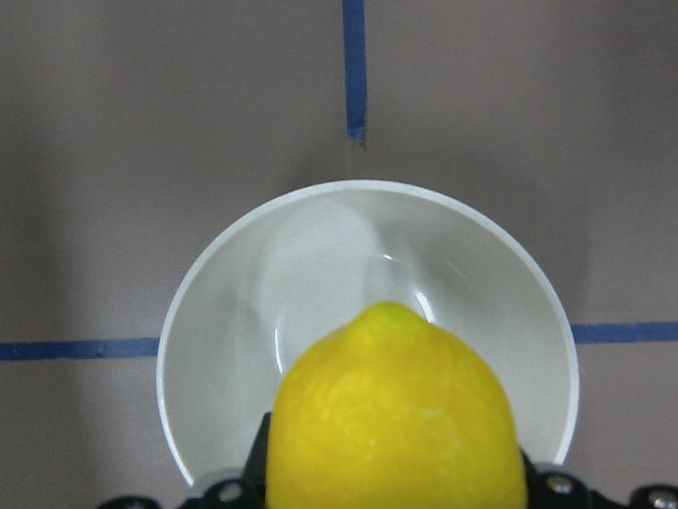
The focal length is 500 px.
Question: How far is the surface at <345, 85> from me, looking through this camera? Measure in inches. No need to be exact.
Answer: 9

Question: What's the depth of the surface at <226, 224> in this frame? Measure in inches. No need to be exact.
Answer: 10

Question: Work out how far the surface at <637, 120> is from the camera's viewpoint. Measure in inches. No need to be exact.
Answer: 9

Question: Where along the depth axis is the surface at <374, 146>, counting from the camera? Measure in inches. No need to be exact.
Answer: 9

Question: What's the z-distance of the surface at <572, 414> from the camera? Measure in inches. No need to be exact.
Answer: 7

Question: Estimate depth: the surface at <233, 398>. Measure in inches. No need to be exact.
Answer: 9

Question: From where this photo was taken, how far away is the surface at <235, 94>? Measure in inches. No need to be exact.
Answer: 9

